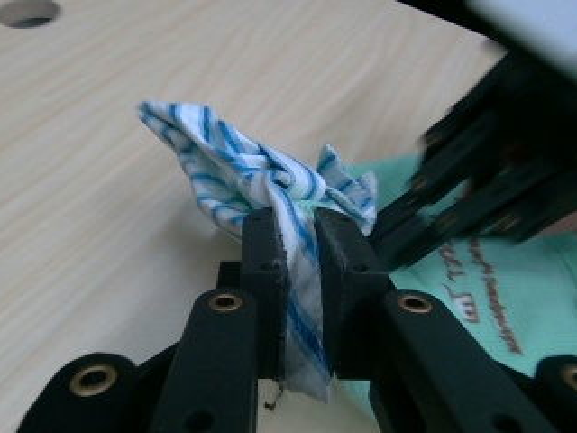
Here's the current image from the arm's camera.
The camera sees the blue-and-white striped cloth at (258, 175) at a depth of 0.125 meters.
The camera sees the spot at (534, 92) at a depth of 0.160 meters.
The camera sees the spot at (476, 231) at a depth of 0.176 meters.
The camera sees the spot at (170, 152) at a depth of 0.242 meters.
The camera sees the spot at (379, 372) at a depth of 0.075 meters.
